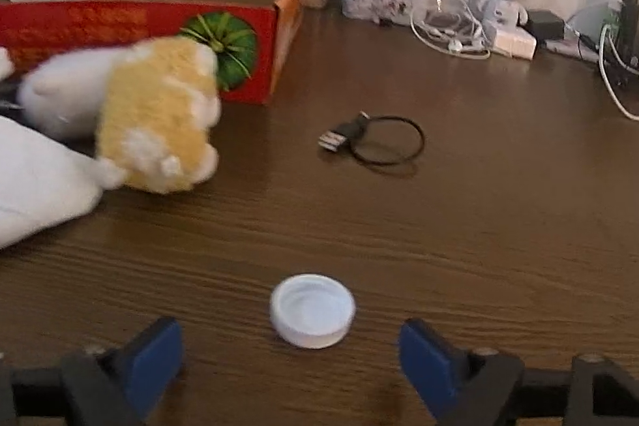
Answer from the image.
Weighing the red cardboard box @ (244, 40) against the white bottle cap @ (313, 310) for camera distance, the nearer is the white bottle cap.
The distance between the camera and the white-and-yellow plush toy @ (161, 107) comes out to twenty-one centimetres.
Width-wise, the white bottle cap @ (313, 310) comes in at three centimetres.
